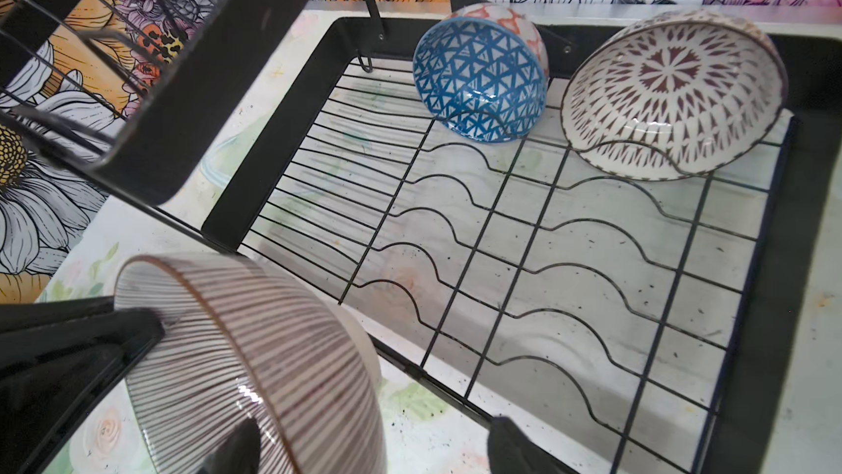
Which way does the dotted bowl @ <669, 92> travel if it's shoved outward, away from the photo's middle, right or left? Right.
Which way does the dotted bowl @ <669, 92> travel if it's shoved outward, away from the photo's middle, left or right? Right.
